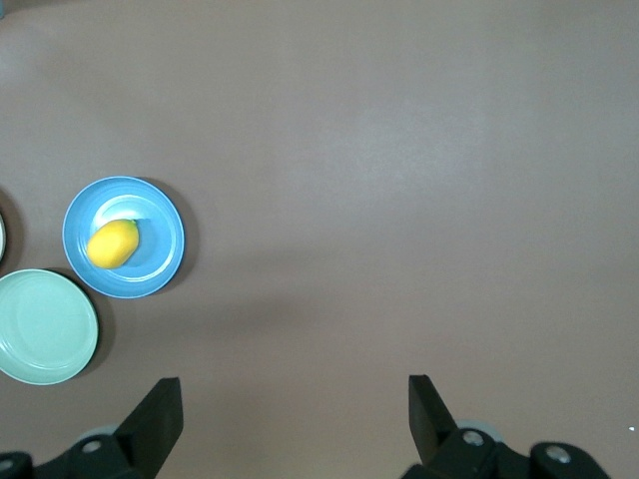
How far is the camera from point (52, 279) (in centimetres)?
64.5

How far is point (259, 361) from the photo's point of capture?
2.174 feet

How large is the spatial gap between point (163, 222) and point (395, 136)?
40.2 centimetres

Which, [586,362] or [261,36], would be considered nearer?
[261,36]

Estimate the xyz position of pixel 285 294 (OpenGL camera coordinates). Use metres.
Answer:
(-0.062, -0.090, -0.648)

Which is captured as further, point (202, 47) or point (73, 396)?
point (73, 396)

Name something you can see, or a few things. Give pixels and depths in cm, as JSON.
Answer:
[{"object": "blue plate", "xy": [162, 233], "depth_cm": 63.5}, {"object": "lemon", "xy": [113, 243], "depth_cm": 58.5}]

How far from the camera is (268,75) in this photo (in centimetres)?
60.8

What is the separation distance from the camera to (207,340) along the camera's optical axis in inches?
26.04

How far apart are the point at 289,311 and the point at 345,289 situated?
0.10 metres

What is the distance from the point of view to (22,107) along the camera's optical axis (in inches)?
24.65

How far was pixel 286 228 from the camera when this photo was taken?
0.64 meters

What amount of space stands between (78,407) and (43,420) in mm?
70

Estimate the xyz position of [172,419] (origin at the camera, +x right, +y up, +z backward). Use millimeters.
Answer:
(-54, -65, -139)

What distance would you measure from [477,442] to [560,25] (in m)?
0.70

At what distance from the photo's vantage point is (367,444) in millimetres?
673

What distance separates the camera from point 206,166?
24.71 inches
